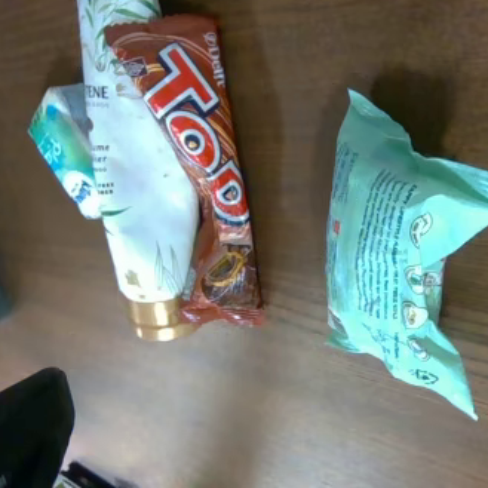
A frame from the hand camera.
Aiming the tool tip at the green packet @ x=60, y=122 without moving forward requires 14.8 cm to the left and 0.5 cm up.
From the lens, the green packet @ x=60, y=122 is about 28.8 cm away.
